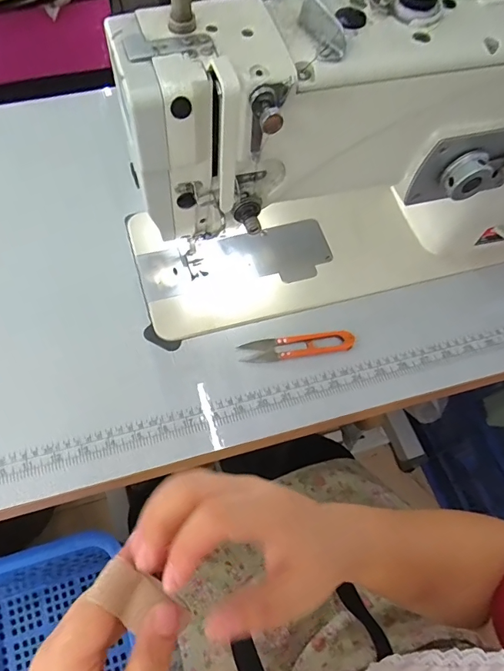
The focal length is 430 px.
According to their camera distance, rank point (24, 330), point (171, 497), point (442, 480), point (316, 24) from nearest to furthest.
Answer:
point (171, 497)
point (316, 24)
point (24, 330)
point (442, 480)

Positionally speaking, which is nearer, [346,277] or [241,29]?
[241,29]

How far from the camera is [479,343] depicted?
0.486 meters

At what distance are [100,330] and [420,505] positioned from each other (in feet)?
3.374

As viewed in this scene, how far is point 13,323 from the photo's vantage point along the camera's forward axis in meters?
0.447

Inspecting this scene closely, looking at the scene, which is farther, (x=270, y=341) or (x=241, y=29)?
(x=270, y=341)

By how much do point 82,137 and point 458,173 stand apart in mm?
406

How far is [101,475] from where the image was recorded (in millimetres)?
377

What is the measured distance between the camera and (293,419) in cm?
42.4

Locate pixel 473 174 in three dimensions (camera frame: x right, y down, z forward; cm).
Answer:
(17.4, -12.5, 37.9)

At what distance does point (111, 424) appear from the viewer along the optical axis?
0.401m

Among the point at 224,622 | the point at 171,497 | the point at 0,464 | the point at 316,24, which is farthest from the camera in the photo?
the point at 0,464

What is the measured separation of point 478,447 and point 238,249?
0.797 meters

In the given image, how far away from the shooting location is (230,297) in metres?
0.484

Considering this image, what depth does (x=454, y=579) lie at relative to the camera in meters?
0.291

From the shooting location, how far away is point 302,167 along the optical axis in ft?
1.188

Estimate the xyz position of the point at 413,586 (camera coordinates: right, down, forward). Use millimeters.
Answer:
(108, 170, 280)

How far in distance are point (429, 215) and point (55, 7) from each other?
87.3cm

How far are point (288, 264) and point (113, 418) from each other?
25.6 cm

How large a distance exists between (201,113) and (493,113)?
0.227m

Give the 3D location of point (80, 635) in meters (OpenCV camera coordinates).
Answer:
(-0.086, 0.150, 0.193)

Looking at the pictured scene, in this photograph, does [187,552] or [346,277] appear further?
[346,277]

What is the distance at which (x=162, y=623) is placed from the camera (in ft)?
0.653
